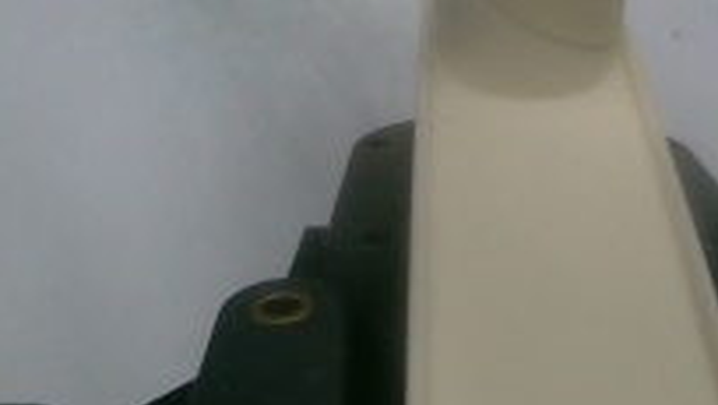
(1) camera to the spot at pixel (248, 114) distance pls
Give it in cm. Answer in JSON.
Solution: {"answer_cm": 20.9}
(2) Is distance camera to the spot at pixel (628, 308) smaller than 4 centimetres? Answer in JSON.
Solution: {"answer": false}
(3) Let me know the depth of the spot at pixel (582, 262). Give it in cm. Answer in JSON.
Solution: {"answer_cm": 7.8}
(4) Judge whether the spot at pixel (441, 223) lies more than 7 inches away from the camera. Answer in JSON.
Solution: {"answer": false}
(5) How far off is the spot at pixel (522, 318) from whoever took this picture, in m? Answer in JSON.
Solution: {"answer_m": 0.075}
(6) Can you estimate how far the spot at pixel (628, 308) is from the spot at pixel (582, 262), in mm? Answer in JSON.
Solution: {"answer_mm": 7}
